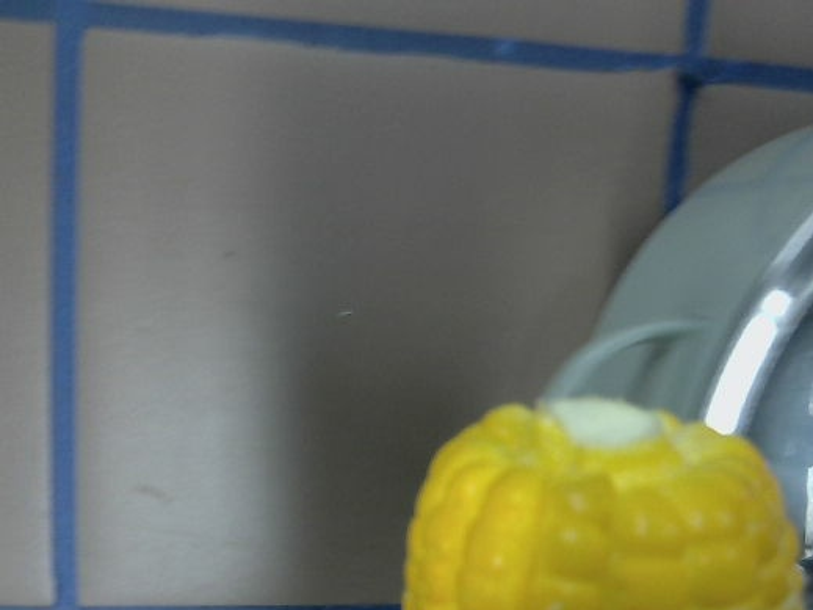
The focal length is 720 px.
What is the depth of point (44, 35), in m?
0.270
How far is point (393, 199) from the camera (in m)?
0.294
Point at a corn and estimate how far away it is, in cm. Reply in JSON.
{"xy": [603, 576], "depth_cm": 8.7}
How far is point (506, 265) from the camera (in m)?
0.303
